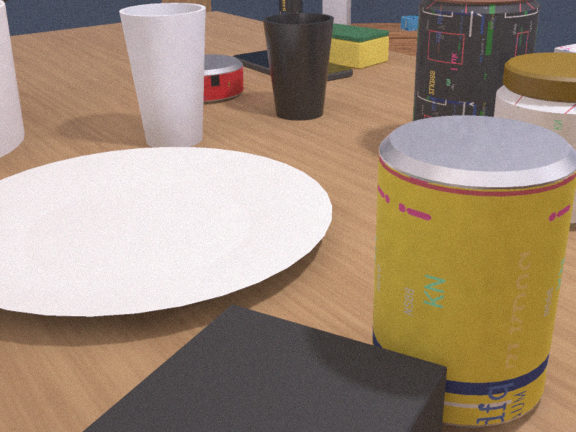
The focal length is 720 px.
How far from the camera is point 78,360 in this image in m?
0.335

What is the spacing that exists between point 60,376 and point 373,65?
639mm

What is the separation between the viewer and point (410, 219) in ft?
0.849

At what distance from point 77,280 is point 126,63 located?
1.881 ft

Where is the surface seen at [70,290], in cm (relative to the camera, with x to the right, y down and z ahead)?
(-11.3, 3.9, 37.3)

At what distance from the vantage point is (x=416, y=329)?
0.274m

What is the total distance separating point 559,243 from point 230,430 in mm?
135

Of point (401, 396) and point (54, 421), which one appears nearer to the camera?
point (401, 396)

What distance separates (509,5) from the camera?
0.487 meters

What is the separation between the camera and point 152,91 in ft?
1.911

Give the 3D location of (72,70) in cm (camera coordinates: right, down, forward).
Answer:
(-26.6, -17.9, 88.2)

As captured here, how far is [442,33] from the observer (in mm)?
502

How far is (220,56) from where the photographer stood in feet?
2.540

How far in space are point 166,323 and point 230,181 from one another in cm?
17.3

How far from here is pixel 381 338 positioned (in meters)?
0.294

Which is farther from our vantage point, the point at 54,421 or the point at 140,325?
the point at 140,325

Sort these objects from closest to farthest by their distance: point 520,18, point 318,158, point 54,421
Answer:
1. point 54,421
2. point 520,18
3. point 318,158
